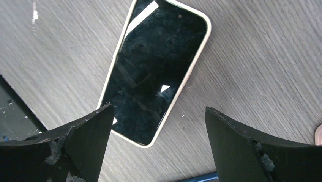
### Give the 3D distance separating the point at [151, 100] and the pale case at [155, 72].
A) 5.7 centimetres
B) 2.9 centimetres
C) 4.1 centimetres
B

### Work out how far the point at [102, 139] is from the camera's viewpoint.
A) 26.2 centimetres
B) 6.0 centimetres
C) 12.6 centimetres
C

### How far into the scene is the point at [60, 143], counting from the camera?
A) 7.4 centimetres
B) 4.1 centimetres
A

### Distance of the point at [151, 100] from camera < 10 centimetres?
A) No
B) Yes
A

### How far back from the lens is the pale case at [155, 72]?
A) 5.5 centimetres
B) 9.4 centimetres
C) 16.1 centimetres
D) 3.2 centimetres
C

